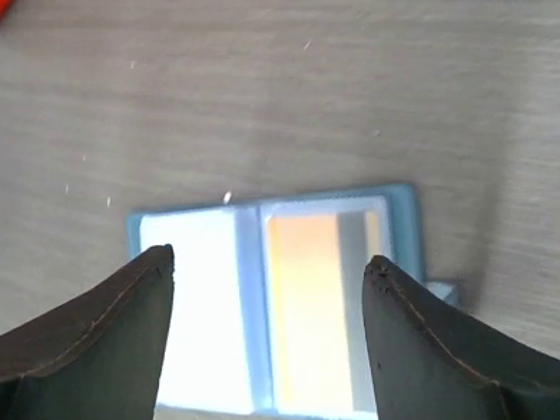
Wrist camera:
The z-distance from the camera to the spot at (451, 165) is 22.8 cm.
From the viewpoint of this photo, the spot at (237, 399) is 26.6 cm away.
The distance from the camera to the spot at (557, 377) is 6.8 cm.
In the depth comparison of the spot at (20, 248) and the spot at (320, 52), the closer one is the spot at (320, 52).
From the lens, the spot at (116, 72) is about 31.1 cm away.
